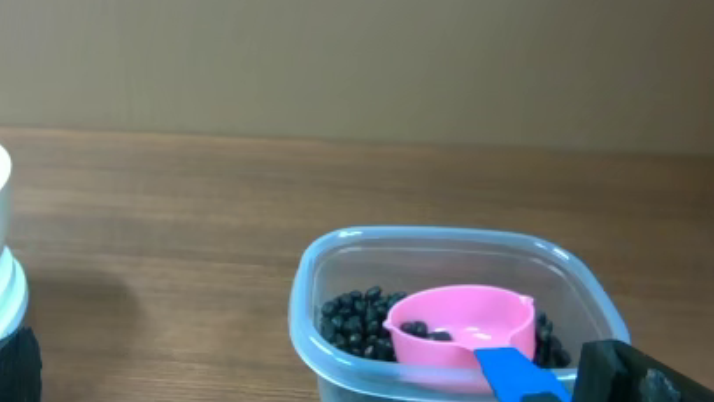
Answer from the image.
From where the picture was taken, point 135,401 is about 31.3 cm away.
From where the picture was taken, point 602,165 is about 61.8 cm away.
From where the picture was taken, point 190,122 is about 62.2 cm away.
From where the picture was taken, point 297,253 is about 44.3 cm away.
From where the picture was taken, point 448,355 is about 27.0 cm away.
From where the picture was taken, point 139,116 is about 61.7 cm away.
